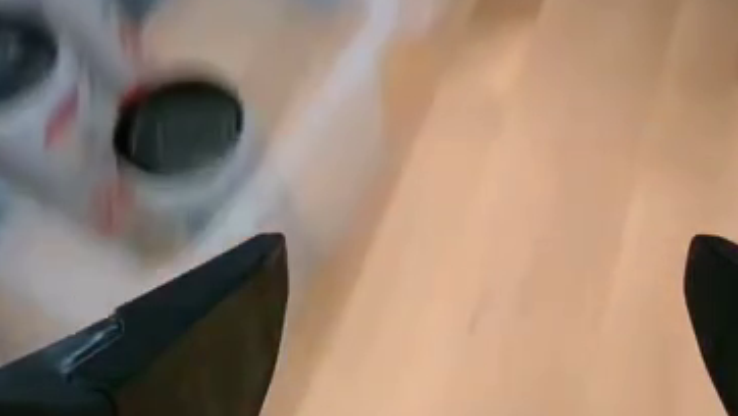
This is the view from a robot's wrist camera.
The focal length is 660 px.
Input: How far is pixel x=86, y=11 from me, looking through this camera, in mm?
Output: About 364 millimetres from the camera.
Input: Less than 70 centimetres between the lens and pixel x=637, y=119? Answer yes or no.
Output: Yes
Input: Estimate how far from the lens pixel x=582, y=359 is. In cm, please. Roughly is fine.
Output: I'd estimate 36 centimetres.
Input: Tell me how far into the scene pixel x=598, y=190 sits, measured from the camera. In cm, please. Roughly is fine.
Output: Maybe 40 centimetres.
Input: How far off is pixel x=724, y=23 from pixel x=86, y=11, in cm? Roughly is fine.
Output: roughly 41 centimetres
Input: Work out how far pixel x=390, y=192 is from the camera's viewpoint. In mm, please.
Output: It's roughly 418 millimetres from the lens.
